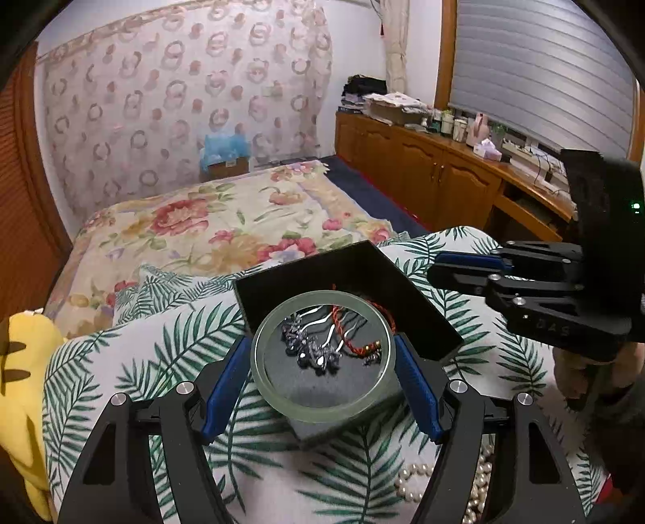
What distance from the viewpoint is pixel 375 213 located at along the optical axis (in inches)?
36.75

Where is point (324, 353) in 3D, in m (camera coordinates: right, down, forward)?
(0.002, 0.063, 0.190)

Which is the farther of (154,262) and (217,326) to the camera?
(154,262)

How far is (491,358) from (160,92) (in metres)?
2.063

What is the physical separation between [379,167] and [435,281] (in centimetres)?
174.0

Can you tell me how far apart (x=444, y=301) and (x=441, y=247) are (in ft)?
0.320

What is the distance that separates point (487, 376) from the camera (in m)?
0.183

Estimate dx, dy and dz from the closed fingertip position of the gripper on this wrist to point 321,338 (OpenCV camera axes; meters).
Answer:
(0.000, 0.018, 0.070)

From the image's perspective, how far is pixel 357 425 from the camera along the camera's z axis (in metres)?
0.158

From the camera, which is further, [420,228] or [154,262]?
[420,228]

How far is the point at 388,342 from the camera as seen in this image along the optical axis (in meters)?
0.113

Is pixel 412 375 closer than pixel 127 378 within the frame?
Yes

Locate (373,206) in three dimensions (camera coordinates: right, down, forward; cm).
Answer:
(20.9, -28.0, 97.8)

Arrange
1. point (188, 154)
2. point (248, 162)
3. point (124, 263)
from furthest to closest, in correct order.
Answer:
point (248, 162)
point (188, 154)
point (124, 263)

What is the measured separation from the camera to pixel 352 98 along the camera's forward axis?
166.6 cm

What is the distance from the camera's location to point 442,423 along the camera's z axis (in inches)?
2.41

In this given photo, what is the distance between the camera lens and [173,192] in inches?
40.81

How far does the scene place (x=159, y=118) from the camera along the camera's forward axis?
1.207 m

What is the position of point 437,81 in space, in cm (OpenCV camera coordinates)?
(85.7, -143.8, 127.7)

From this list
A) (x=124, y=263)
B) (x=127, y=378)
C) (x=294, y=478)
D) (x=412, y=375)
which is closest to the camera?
(x=412, y=375)

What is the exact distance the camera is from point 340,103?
1.804 meters

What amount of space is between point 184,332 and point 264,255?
52.2cm

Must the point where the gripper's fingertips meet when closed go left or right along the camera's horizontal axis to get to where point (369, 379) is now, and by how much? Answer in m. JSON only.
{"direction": "right", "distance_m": 0.038}

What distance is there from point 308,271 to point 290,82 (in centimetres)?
195.7

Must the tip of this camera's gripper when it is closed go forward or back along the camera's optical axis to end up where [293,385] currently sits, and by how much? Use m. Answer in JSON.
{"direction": "forward", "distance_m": 0.048}

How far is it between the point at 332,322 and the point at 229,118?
6.274 feet

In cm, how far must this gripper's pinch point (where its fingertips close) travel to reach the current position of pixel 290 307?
2.4
